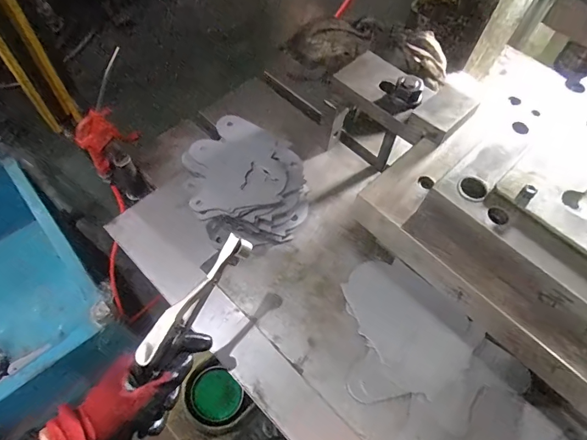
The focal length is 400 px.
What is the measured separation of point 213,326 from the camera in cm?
52.5

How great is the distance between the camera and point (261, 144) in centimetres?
61.3

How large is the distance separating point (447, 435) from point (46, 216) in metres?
1.36

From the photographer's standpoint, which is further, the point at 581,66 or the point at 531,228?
the point at 531,228

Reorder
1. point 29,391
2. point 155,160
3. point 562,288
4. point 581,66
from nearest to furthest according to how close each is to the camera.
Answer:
point 581,66 < point 562,288 < point 155,160 < point 29,391

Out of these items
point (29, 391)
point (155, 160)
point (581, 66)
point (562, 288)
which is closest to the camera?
point (581, 66)

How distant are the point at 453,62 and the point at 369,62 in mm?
320

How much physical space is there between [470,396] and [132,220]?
0.52 meters

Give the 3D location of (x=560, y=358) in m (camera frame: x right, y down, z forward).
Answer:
(0.255, 0.133, 0.402)

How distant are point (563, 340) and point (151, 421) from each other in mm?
408

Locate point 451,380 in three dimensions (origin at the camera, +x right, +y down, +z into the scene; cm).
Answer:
(19.2, 19.6, 50.3)

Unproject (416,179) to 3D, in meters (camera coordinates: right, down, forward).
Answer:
(0.145, -0.049, 0.487)

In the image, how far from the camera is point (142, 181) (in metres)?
0.69

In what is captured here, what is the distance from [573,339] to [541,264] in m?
0.08

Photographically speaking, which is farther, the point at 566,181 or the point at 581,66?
the point at 566,181

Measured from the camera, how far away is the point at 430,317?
53.3cm

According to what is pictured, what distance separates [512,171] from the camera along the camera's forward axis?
43.2 cm

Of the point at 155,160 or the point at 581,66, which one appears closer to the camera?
the point at 581,66

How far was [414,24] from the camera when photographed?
0.84 metres

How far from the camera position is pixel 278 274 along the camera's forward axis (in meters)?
0.57

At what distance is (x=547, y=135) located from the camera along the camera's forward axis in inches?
18.30

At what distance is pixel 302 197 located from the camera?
0.61m

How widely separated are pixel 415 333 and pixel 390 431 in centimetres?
12.1
